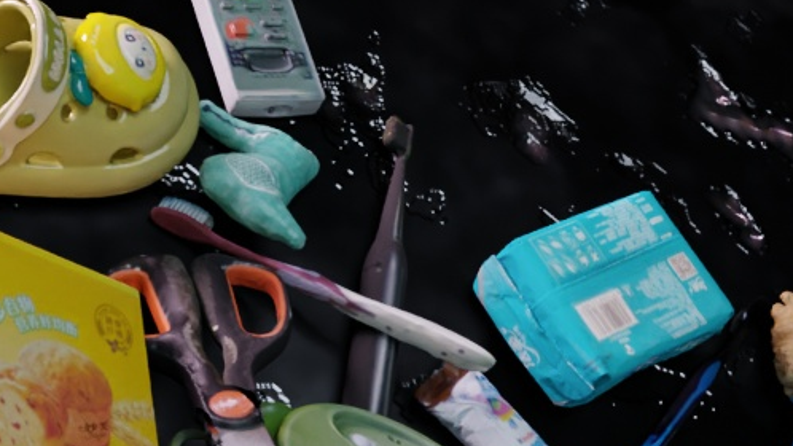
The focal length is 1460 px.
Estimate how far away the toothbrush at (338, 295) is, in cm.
72.9
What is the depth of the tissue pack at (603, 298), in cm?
80.5
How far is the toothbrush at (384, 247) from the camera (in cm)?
76.3
